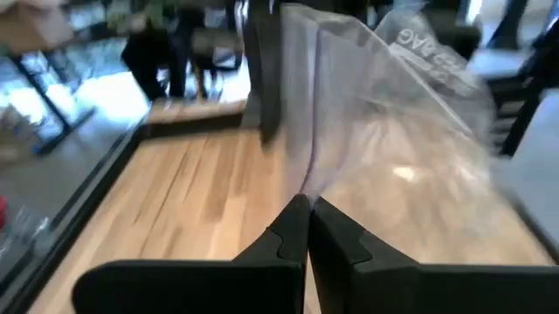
As far as I can tell, point (x=193, y=159) is 65.5 cm from the camera.
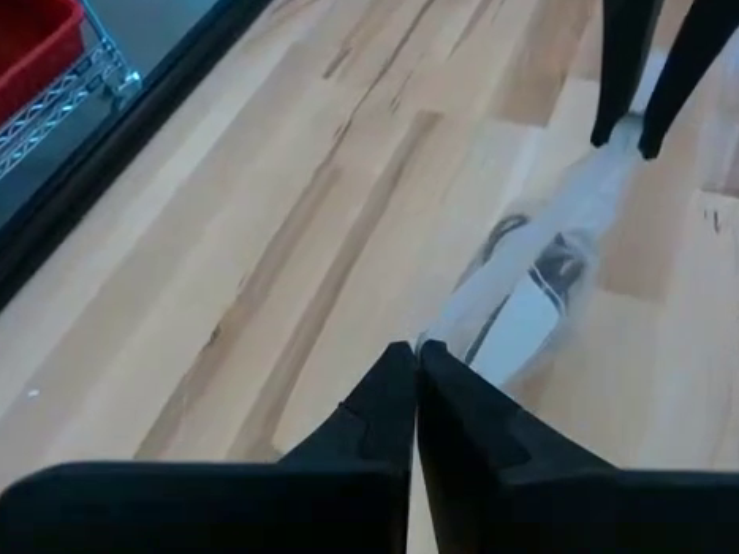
As far as I can tell, point (x=489, y=173) is 32.1 cm from the camera.
